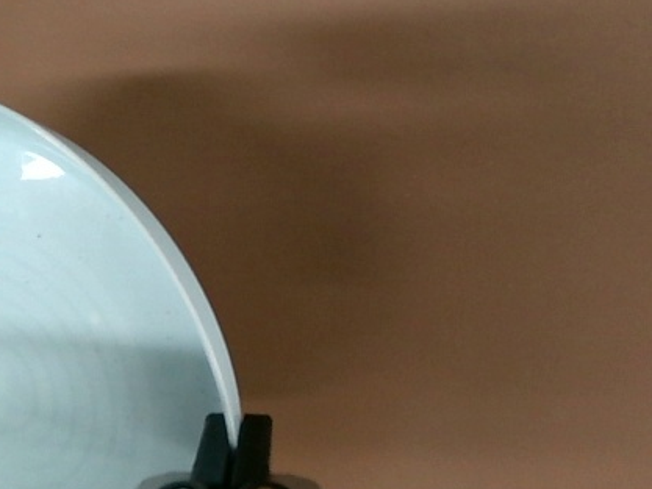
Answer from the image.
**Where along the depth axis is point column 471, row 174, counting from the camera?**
308 mm

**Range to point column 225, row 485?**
127 mm

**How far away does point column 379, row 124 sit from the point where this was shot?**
297 mm

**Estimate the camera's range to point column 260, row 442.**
143 mm

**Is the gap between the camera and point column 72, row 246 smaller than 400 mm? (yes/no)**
yes

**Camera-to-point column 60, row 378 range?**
183 mm

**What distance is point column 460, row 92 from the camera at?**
290 mm

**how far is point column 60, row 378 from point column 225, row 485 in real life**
84 mm

